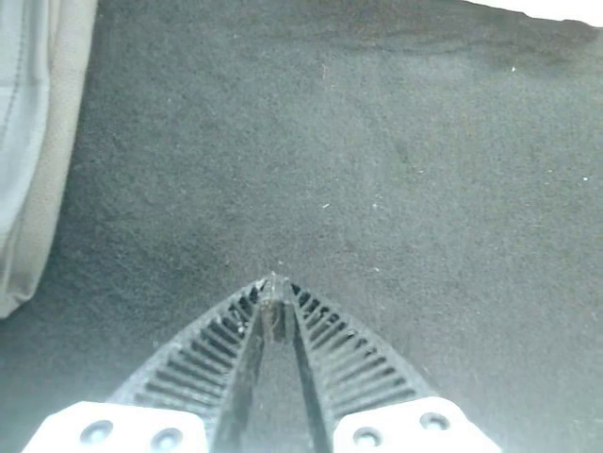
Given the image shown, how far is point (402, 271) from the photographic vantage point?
18.2cm

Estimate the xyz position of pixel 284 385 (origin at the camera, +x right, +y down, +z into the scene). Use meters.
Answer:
(-0.011, 0.060, 0.162)

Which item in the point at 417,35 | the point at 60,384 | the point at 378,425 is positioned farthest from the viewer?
the point at 417,35

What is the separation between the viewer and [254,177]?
0.17 m

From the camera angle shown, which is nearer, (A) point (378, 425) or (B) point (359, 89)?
(A) point (378, 425)

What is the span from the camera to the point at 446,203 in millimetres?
192

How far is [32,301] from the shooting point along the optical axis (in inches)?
5.81

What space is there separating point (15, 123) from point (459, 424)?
0.17 meters

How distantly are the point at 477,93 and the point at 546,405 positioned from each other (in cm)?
14.6

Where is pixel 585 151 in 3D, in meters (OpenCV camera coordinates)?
(0.138, -0.038, 0.216)

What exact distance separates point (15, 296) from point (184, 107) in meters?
0.09

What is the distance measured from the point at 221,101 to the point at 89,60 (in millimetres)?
53

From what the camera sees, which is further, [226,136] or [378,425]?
[226,136]

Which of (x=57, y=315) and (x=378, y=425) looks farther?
(x=57, y=315)

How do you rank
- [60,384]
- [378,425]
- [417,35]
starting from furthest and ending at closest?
[417,35], [60,384], [378,425]

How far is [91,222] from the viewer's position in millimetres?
157

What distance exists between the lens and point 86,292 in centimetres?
15.2

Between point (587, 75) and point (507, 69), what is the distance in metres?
0.05

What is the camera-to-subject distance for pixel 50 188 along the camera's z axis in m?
0.15

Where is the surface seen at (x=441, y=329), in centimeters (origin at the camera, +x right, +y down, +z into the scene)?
(5.5, 4.4, 18.2)

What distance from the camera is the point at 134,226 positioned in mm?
160

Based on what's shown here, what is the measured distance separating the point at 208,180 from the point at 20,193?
0.207 ft

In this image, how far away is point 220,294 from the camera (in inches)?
6.41
